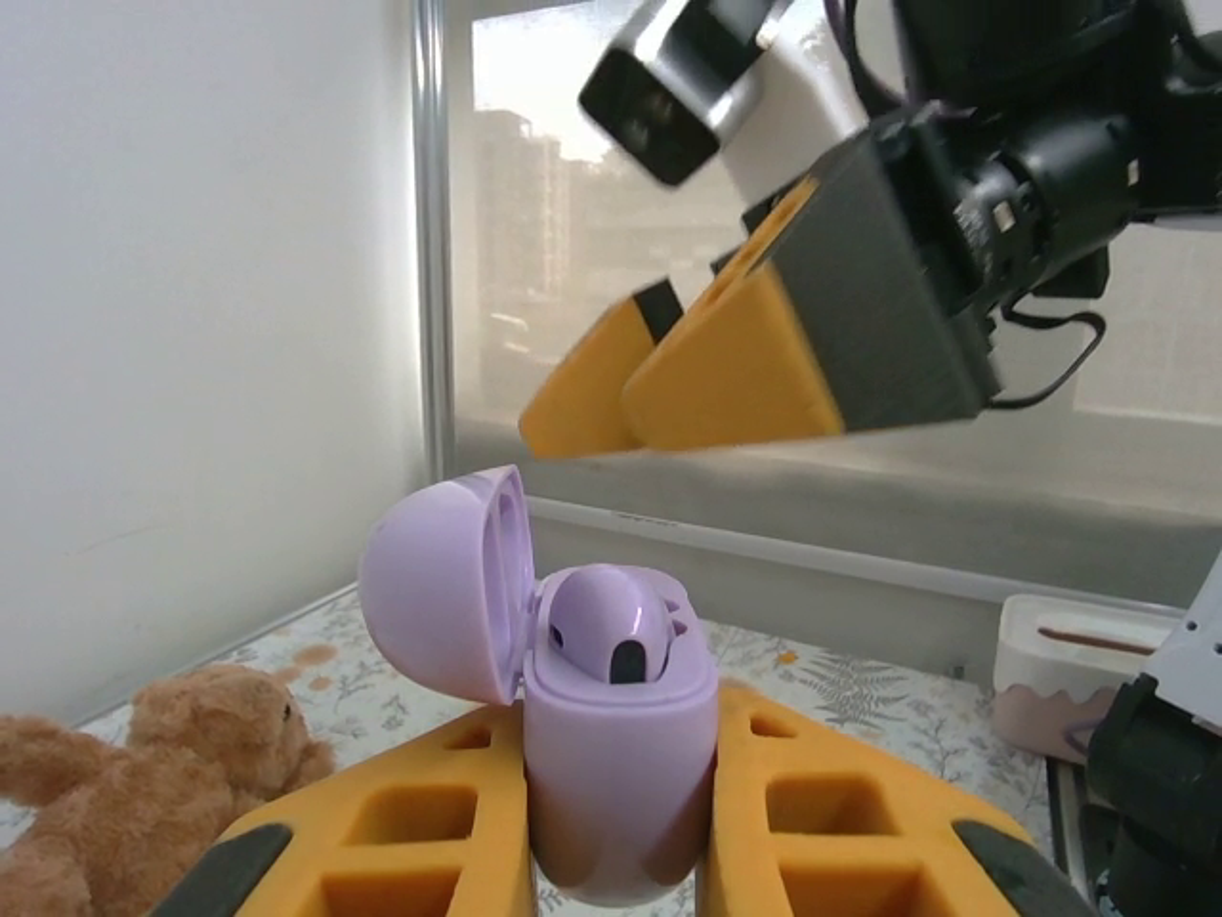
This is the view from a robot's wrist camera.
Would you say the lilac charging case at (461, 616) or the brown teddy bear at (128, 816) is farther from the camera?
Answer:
brown teddy bear
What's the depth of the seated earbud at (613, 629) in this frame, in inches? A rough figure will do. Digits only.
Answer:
3
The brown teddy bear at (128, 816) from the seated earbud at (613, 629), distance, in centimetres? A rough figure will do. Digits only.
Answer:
46
